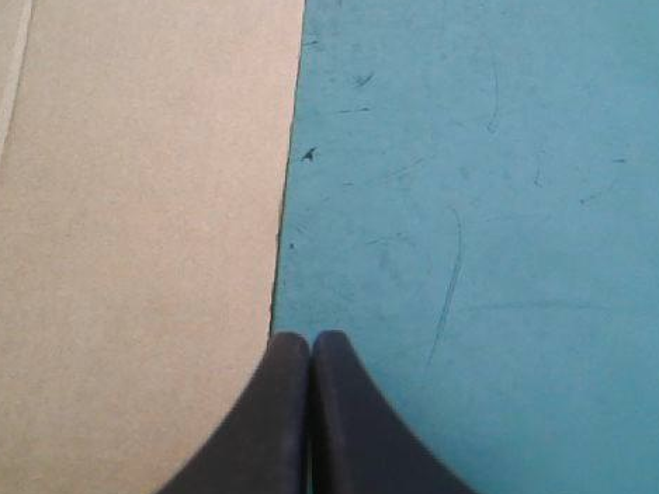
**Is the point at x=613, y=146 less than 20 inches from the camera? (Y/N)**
Y

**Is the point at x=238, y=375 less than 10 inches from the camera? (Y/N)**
Y

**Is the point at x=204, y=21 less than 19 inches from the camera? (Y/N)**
Y

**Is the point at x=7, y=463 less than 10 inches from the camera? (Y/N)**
Y

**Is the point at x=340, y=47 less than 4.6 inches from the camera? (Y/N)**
N

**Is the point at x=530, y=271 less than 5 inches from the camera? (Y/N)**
N

